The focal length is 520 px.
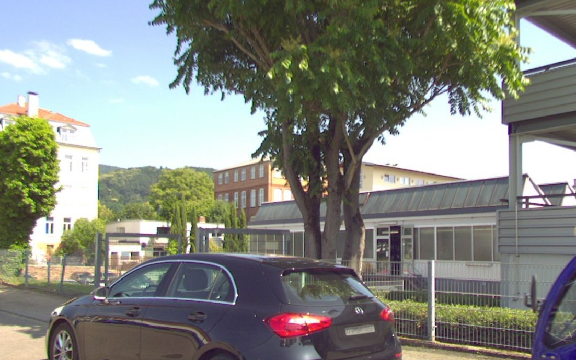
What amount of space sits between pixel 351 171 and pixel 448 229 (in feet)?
64.9

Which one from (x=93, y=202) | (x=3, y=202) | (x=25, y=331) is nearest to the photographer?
(x=25, y=331)

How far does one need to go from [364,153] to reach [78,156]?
61201 mm

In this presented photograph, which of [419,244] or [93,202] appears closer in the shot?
[419,244]

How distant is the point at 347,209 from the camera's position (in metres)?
11.9

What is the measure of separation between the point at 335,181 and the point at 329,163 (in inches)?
14.5

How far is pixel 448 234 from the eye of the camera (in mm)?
29919

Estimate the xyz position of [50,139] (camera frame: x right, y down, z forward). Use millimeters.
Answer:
(-8098, -1297, 18676)

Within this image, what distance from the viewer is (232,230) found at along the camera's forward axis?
7341cm

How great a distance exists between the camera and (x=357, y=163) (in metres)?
11.0

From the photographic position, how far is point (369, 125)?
10.0 metres

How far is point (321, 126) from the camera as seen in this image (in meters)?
9.37

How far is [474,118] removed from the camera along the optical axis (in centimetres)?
1053

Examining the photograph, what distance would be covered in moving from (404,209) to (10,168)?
23453 millimetres

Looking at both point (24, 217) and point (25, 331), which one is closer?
point (25, 331)

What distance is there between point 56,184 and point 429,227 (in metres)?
20.6

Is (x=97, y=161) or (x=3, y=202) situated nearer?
(x=3, y=202)

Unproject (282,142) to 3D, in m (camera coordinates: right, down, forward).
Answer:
(-0.09, -0.78, 11.35)

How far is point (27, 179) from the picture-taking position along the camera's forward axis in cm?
1810

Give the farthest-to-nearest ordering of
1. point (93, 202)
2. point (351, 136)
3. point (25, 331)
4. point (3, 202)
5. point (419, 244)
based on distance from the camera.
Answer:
point (93, 202)
point (419, 244)
point (3, 202)
point (25, 331)
point (351, 136)

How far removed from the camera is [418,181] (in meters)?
76.7

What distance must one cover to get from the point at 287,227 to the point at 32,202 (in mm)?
26085

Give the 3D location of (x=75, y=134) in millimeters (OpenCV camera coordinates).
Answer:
(-26253, -5435, 67284)
